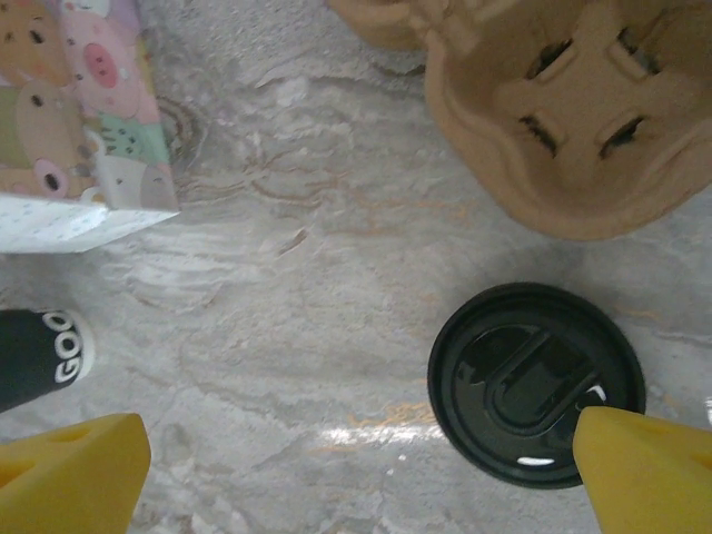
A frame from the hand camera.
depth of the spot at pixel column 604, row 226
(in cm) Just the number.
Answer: 14.4
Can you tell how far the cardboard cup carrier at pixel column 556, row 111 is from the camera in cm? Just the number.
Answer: 18.5
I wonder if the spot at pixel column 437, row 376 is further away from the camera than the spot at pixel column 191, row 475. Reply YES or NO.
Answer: NO
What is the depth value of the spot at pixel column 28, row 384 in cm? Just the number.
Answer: 30.2
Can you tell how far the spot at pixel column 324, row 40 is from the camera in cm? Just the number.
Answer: 25.6
